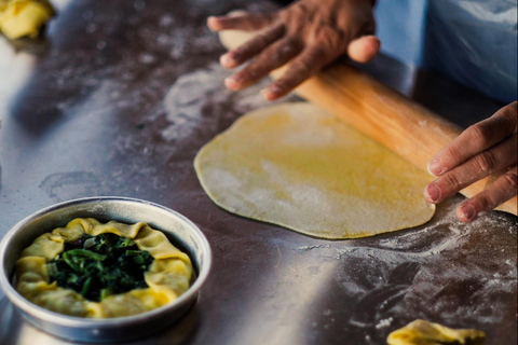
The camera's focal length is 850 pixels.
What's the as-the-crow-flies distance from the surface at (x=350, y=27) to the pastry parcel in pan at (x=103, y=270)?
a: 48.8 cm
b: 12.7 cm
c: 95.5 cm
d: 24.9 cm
a
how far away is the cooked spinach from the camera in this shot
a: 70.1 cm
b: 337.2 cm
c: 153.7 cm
a
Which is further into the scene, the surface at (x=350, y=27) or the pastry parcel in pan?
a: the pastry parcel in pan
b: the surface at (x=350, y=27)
b
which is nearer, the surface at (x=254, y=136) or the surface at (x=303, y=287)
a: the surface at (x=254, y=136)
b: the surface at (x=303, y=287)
b
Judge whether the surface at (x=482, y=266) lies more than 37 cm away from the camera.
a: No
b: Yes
b
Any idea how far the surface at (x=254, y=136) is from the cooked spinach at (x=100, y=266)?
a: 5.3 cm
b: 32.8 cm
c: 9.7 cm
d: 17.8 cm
b
